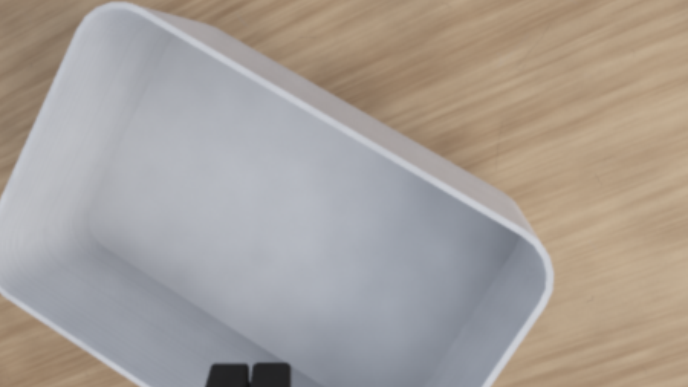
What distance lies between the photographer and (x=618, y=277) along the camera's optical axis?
0.327 m

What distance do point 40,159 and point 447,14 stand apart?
0.197 metres

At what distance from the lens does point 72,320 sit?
11.26 inches

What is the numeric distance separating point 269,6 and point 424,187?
11.8 centimetres

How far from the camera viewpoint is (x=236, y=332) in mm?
355

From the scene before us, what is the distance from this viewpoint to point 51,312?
0.282m

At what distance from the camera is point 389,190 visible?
0.333 meters

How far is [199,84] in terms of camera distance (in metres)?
0.339

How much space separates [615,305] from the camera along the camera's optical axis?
1.079 feet

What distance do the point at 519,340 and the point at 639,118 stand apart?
13.0 centimetres

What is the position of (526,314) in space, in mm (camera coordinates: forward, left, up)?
(253, -67, -44)

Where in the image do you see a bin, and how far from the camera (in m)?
(260, 237), 0.347 m

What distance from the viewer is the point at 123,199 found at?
35.5cm

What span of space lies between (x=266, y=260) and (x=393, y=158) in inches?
5.01

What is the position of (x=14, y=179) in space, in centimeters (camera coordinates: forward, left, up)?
(26.9, 13.7, 0.6)
